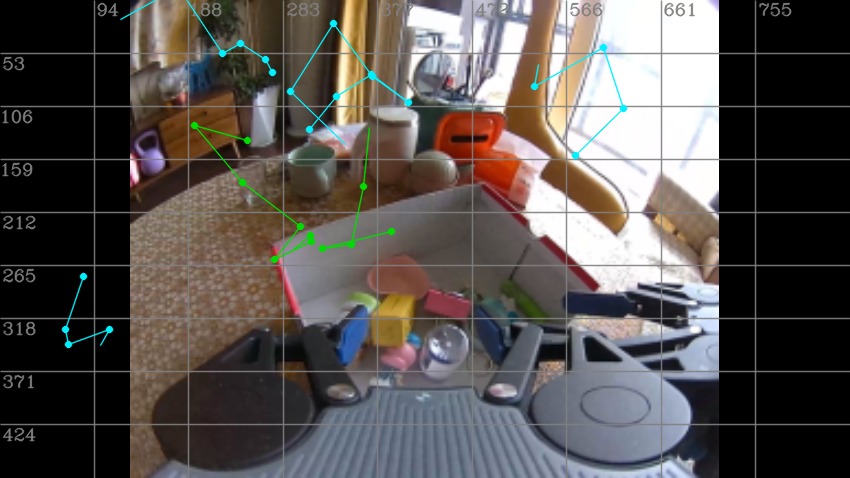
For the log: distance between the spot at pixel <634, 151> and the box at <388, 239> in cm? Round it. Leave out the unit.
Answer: 282
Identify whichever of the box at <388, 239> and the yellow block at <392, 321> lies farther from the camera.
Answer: box
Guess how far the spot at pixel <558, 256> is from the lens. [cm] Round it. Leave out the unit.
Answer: 28
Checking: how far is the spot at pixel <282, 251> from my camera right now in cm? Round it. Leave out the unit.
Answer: 25
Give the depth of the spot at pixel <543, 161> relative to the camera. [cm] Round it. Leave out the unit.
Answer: 49
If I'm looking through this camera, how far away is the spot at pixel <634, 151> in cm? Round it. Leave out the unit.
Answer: 198
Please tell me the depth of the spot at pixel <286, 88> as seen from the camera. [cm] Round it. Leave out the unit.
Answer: 150
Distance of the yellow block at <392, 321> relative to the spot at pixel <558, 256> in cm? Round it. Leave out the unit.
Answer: 19
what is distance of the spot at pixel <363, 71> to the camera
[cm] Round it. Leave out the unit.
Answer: 146
